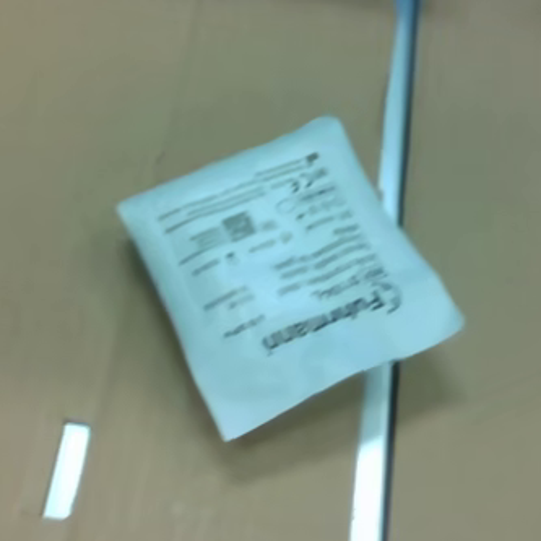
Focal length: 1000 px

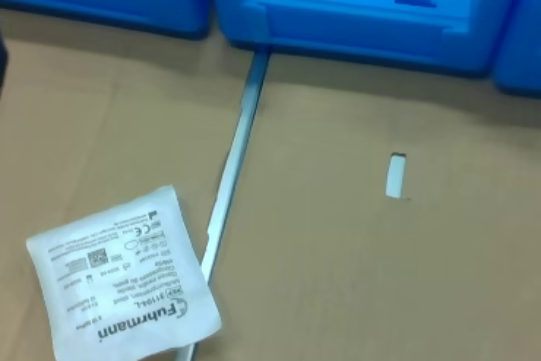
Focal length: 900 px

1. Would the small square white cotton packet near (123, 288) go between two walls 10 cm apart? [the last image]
yes
